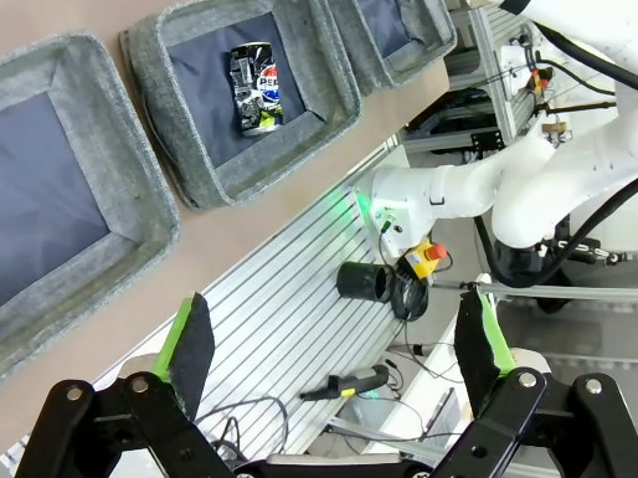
<question>will need to grip the dark can, how wide is it
Roughly is fine.</question>
<answer>Around 0.06 meters across.</answer>
<question>Before I go further, how long is the dark can? Roughly is fine.</question>
<answer>0.11 meters, roughly.</answer>
